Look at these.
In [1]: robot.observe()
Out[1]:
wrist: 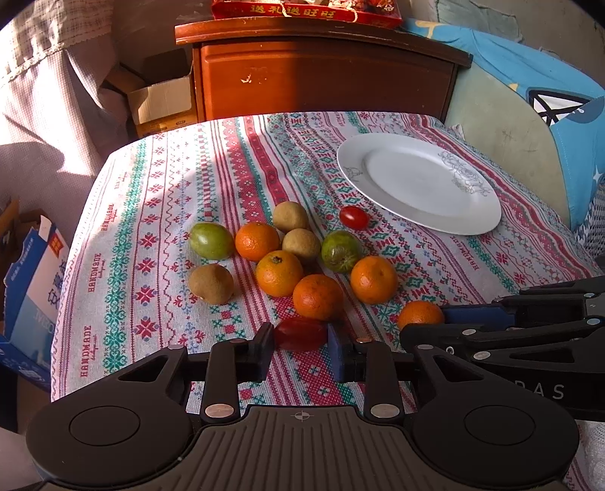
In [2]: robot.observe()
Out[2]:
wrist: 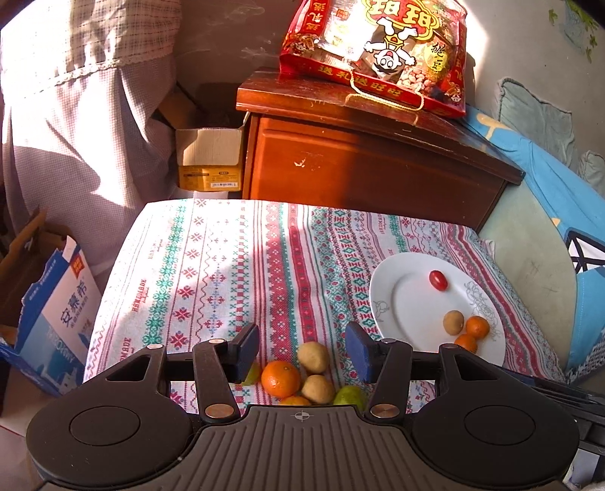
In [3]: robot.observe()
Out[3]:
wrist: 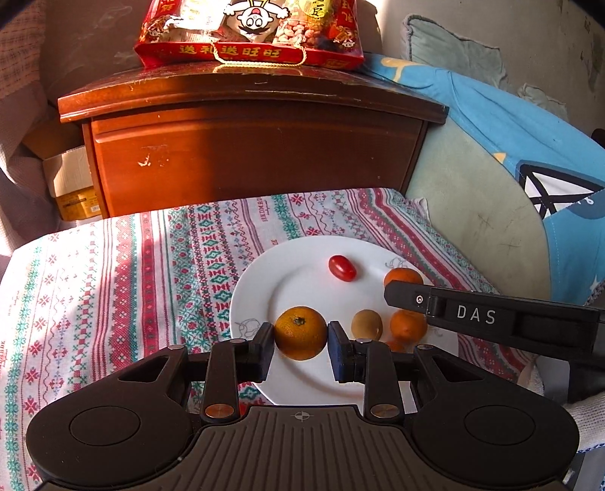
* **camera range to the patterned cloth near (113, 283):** 23.0 centimetres
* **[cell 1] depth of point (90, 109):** 32.8 centimetres
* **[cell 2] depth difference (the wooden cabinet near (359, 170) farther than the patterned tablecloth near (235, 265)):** 7.4 centimetres
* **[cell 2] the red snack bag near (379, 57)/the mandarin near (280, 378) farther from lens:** the red snack bag
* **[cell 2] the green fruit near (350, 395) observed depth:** 20.8 centimetres
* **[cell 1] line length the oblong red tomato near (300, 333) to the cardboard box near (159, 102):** 50.4 centimetres
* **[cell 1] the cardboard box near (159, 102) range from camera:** 41.5 centimetres
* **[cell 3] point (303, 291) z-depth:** 25.7 centimetres
